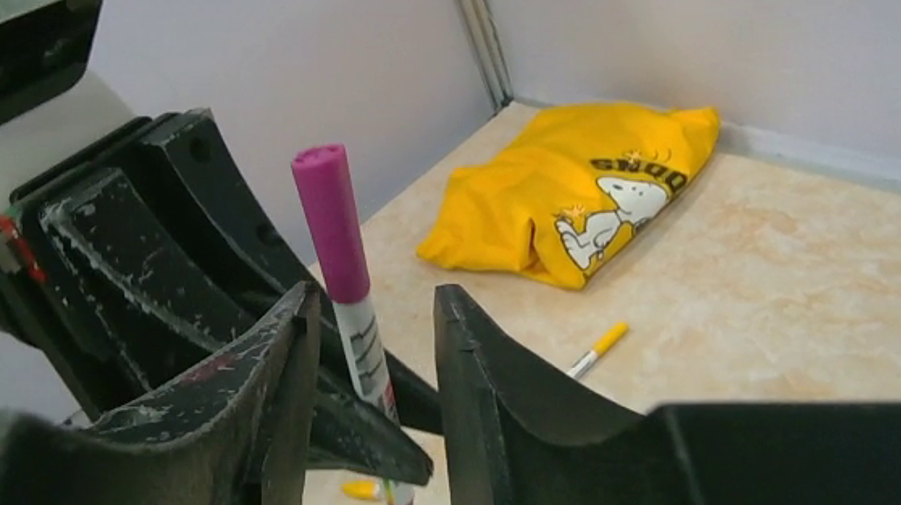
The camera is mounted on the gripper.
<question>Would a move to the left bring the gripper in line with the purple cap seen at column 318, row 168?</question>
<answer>yes</answer>
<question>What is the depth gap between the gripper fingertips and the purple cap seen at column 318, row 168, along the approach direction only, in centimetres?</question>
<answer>That'd be 1.1 centimetres.</answer>
